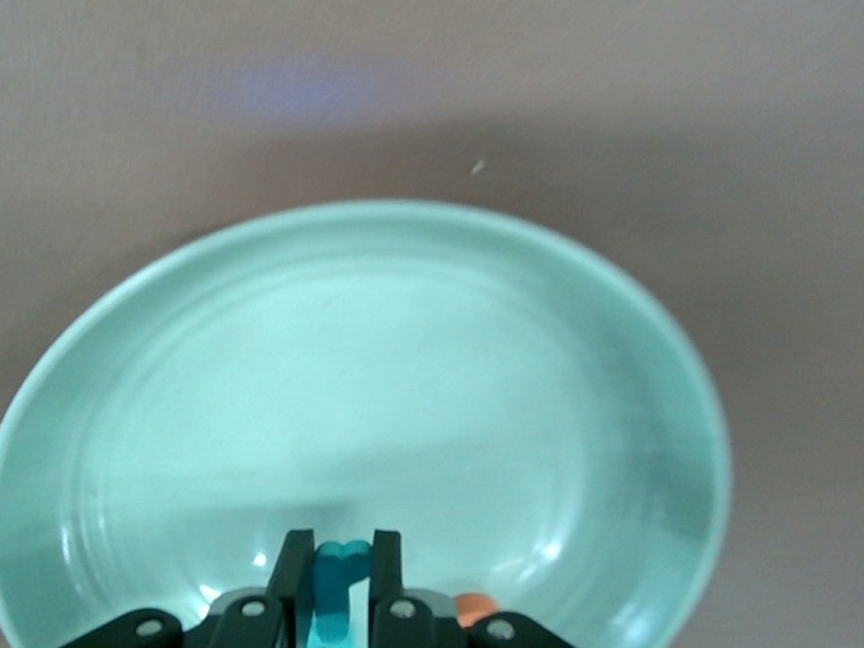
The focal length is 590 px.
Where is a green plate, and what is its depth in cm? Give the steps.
Pixel: (351, 367)
Opposite edges: (0, 424), (728, 448)
Size in pixels = √((728 - 0)² + (448 - 424)²) = 728 px
Actual size ≈ 17.8 cm
Depth = focal length · actual size / size in pixels = 590 · 17.8 / 728 = 14.4 cm
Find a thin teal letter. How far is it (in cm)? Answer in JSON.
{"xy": [337, 574], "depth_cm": 14.5}
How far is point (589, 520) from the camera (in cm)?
17.8
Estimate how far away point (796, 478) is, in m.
0.193
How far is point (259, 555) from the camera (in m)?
0.176
